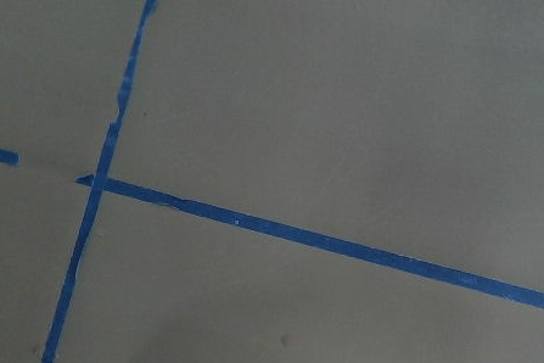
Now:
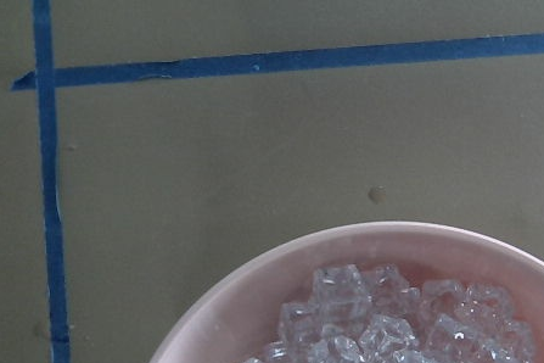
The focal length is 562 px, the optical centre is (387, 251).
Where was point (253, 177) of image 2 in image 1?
[208, 297]
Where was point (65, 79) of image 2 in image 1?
[110, 187]
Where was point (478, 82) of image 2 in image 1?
[384, 285]
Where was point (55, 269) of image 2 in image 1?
[60, 313]
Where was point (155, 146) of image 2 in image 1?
[152, 253]
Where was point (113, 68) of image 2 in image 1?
[144, 191]
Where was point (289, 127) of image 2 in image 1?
[243, 271]
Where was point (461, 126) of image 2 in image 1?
[362, 312]
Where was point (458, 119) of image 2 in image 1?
[361, 307]
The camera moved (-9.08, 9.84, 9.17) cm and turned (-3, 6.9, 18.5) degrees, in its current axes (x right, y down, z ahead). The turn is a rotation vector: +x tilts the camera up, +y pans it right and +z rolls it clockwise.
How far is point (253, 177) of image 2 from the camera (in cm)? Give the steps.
Match in image 1: (208, 297)
Lens distortion: small
With the camera's turn undone = (208, 297) rotated by (3, -6.9, -18.5) degrees = (153, 337)
Parallax in y = 337 - 177 = 160 px
Pixels from centre = 337 - 251 = 86 px
Depth = (focal length × move down - pixels from centre × move ahead) / parallax = (562 × 9.84 - 86 × 9.17) / 160 = (5530.08 - 788.62) / 160 = 4741.46 / 160 = 29.6 cm
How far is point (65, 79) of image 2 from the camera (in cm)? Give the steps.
Match in image 1: (110, 187)
Lens distortion: small
With the camera's turn undone = (110, 187) rotated by (3, -6.9, -18.5) degrees = (8, 262)
Parallax in y = 262 - 79 = 183 px
Pixels from centre = 262 - 251 = 11 px
Depth = (focal length × move down - pixels from centre × move ahead) / parallax = (562 × 9.84 - 11 × 9.17) / 183 = (5530.08 - 100.87) / 183 = 5429.21 / 183 = 29.7 cm
